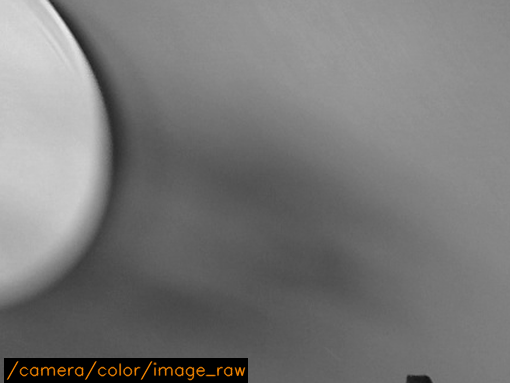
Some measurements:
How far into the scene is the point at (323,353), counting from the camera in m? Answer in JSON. {"estimate_m": 0.292}
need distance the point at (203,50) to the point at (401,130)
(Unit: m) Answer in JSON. {"estimate_m": 0.117}
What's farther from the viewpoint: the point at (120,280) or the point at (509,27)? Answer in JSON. {"estimate": "point at (120,280)"}
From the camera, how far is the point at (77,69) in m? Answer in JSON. {"estimate_m": 0.249}
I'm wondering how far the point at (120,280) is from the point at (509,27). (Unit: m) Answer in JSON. {"estimate_m": 0.266}
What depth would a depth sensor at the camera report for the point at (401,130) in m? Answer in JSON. {"estimate_m": 0.257}
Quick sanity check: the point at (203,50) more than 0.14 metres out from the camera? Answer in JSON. {"estimate": true}
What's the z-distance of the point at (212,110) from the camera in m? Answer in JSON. {"estimate_m": 0.264}
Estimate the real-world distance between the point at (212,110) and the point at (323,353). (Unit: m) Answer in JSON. {"estimate_m": 0.166}
